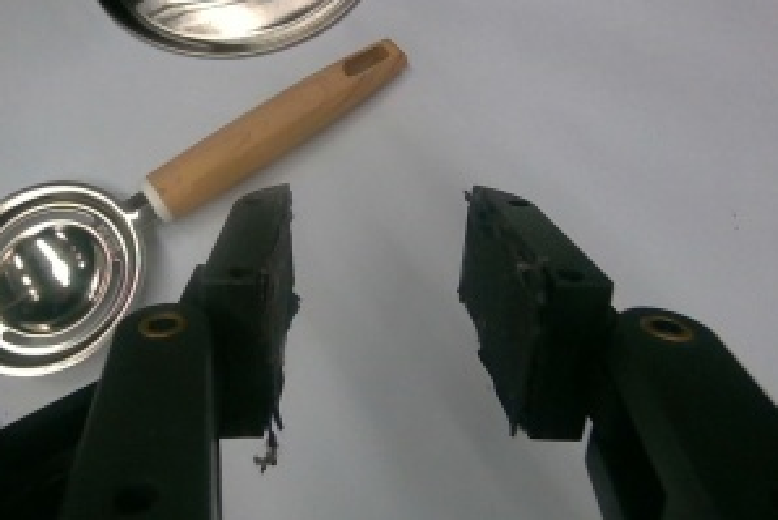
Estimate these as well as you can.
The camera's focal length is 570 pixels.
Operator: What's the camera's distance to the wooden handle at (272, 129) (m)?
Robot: The camera is separated from the wooden handle at (272, 129) by 0.22 meters.
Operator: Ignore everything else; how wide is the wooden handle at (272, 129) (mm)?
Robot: The wooden handle at (272, 129) is roughly 20 millimeters across.
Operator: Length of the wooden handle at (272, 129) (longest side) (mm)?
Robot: At its longest, the wooden handle at (272, 129) measures roughly 119 millimeters.
